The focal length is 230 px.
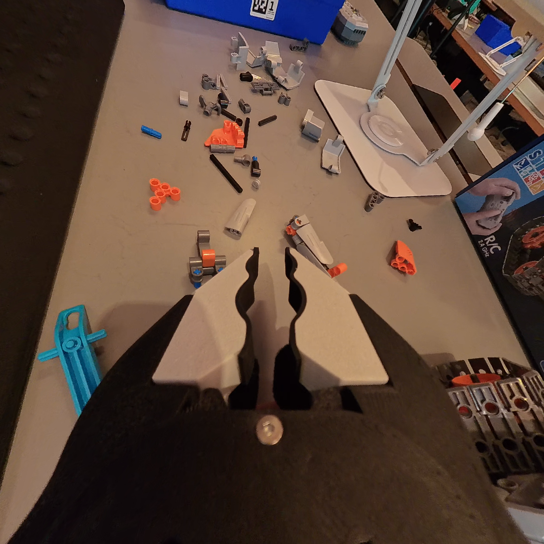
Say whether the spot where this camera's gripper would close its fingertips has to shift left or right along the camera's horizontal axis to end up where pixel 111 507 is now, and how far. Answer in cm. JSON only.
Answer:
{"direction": "left", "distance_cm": 2.8}

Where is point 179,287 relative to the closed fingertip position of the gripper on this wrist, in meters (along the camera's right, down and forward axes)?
(-0.065, 0.026, 0.007)

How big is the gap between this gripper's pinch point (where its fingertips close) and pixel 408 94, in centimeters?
52.8

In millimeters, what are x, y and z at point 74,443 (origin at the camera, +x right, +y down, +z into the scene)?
(-44, 38, 50)

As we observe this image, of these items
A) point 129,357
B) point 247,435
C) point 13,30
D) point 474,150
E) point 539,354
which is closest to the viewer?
point 247,435

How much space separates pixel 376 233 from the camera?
0.817ft

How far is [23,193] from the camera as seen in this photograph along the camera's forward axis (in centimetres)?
13.3

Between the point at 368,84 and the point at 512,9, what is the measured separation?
0.26 m

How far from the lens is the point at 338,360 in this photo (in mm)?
69

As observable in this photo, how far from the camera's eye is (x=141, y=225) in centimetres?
16.9

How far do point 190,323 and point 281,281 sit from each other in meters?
0.11

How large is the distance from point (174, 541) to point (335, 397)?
4.0cm

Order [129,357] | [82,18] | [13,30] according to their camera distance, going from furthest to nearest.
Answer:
[82,18] → [13,30] → [129,357]

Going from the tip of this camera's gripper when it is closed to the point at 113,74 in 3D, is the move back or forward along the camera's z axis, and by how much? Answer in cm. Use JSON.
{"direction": "forward", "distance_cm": 7.0}

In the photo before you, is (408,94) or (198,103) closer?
(198,103)

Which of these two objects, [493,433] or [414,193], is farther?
[414,193]

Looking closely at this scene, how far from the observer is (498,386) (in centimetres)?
11.9

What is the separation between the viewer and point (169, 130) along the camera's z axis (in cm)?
21.6

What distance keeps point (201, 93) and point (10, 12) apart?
15.0cm

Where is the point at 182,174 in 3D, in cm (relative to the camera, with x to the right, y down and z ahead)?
(-7.9, -8.5, 20.0)

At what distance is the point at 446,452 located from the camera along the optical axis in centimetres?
4.9

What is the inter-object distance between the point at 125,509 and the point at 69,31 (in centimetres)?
33.1

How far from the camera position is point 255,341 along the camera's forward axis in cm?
16.1

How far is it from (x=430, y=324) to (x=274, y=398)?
168 mm

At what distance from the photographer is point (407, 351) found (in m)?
0.07

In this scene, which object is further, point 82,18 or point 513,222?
point 513,222

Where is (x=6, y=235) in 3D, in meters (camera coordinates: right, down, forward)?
(-0.142, -0.019, 0.122)
